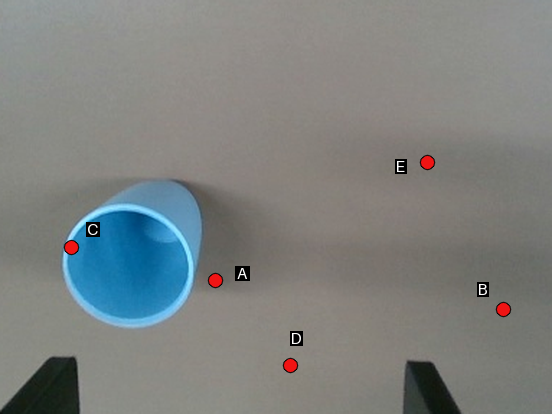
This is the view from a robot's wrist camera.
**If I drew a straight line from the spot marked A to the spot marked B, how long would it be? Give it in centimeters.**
23.2 cm.

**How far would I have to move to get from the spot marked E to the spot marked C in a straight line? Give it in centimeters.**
25.5 cm.

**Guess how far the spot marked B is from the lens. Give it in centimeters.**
45.1 cm.

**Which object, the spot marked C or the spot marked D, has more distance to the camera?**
The spot marked D.

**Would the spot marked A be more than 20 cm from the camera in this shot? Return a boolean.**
True

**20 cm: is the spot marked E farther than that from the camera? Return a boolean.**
True

